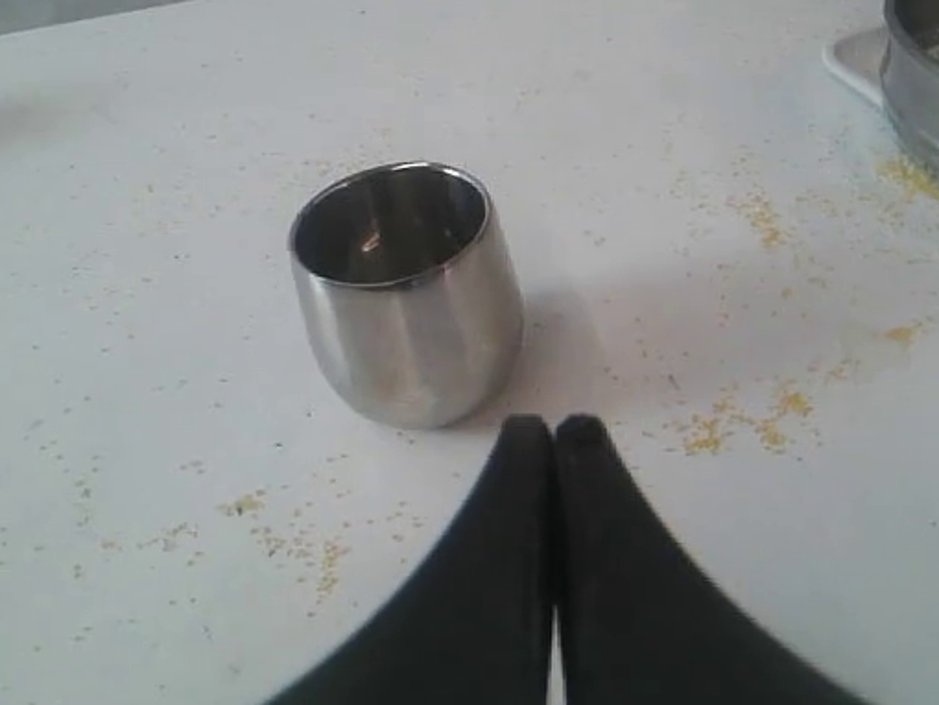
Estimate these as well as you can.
The small steel cup located at (408, 294): how wide?
[A] 6.8 cm
[B] 11.7 cm
[A]
Quick one: depth of the white tray located at (851, 58)?
[A] 32.1 cm
[B] 76.2 cm
[C] 49.5 cm
[C]
